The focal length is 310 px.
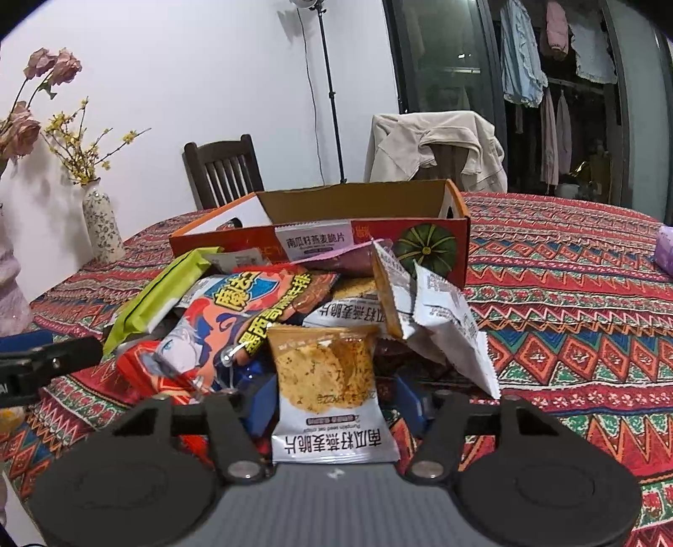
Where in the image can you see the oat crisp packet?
(326, 379)

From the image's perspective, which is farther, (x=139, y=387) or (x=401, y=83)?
(x=401, y=83)

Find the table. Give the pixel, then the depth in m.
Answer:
(568,337), 0.191 m

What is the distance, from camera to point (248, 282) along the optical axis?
21.6 cm

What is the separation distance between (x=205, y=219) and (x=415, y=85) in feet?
6.038

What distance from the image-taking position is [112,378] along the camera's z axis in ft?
0.706

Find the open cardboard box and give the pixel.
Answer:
(337, 219)

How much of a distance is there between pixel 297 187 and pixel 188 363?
1.586 m

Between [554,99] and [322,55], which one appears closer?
[322,55]

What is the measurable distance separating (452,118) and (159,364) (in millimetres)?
1220

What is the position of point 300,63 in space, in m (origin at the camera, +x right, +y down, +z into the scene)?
(-0.223, -1.437, 1.450)

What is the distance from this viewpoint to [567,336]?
0.192 metres

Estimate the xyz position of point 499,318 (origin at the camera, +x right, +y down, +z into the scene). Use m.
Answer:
(0.129, 0.011, 0.227)

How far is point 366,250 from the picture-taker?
0.669ft

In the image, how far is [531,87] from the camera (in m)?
1.602

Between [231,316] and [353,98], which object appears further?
[353,98]

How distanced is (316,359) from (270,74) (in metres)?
1.633

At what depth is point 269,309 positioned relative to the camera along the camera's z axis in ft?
0.604

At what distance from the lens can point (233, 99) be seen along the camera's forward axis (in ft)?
3.398

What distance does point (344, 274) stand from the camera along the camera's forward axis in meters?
0.216
